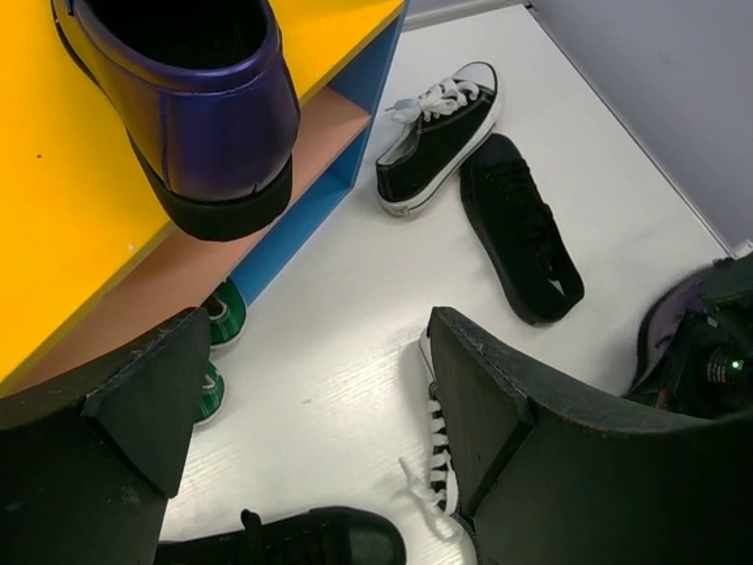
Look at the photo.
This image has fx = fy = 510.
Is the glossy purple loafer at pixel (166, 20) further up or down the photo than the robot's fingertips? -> The glossy purple loafer at pixel (166, 20) is further up in the photo.
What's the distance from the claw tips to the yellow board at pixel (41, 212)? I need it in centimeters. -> 19.9 centimeters, roughly.
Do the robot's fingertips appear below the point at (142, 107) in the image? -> Yes.
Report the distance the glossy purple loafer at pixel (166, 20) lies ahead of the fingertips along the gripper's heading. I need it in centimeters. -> About 20.2 centimeters, forward only.
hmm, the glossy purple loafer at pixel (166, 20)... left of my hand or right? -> Easy: left.
